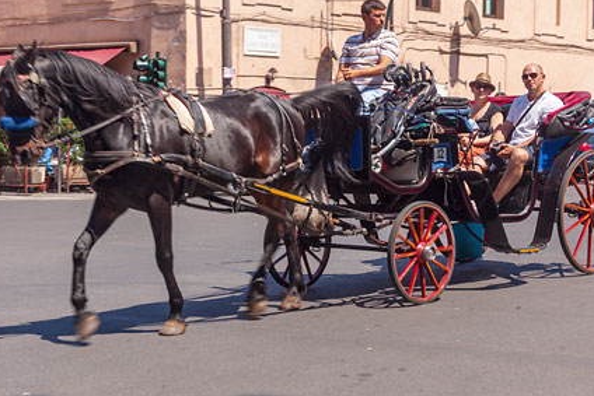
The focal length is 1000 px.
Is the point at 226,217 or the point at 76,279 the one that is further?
the point at 226,217

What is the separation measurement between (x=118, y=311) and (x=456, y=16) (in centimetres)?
2510

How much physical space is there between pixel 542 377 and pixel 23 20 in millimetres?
24617

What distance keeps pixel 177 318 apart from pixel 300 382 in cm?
161

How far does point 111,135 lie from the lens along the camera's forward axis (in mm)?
6664

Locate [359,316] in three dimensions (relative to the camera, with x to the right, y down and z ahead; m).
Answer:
(0.47, 0.90, 7.54)

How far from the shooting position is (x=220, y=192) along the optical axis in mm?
7450

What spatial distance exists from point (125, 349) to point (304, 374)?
4.42 feet

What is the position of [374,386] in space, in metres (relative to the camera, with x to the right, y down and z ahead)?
(0.42, 1.03, 5.43)

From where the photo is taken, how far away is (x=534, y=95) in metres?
9.28

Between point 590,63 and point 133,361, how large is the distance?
32183 millimetres

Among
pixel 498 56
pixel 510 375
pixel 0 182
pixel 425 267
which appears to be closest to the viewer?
pixel 510 375

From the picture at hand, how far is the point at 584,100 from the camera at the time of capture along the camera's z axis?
9.41m

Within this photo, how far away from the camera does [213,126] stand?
286 inches

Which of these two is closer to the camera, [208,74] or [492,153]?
[492,153]

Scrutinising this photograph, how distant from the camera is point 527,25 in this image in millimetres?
33345

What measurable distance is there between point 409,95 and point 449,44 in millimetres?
23431

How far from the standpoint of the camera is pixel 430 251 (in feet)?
26.5

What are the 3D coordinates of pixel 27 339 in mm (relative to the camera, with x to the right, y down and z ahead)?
(-1837, 964, 6784)

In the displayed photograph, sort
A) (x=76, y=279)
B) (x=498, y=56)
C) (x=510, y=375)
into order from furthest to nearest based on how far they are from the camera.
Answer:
(x=498, y=56), (x=76, y=279), (x=510, y=375)

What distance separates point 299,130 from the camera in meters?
7.94

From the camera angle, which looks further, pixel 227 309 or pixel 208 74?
pixel 208 74

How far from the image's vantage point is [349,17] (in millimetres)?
28520
